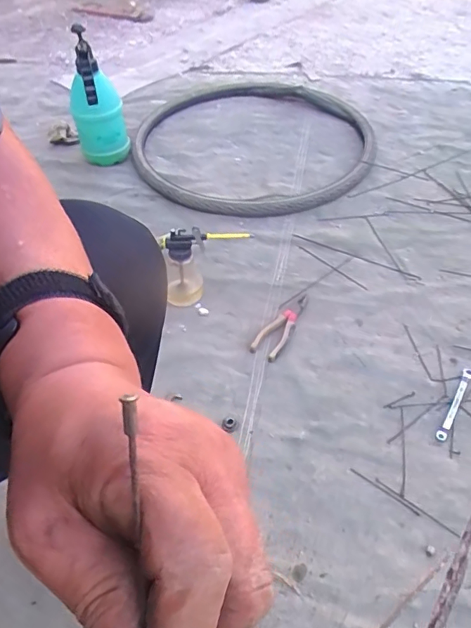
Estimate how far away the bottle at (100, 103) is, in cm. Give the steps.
Edge pixels: (74, 23), (116, 164)
Physical span across the line of sight: about 36.0 cm
Span in the image = sqrt((116 - 74)^2 + (164 - 23)^2) = 147 px
Focal length: about 480 px
Distance from the camera = focal length * physical span / span in the image = 480 * 36.0 / 147 = 117.6 cm
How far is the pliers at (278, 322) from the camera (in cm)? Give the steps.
Edge pixels: (307, 297), (267, 357)
Physical span across the line of sight: about 13.1 cm
Span in the image = sqrt((307 - 267)^2 + (357 - 297)^2) = 72 px
Distance from the camera = focal length * physical span / span in the image = 480 * 13.1 / 72 = 87.3 cm
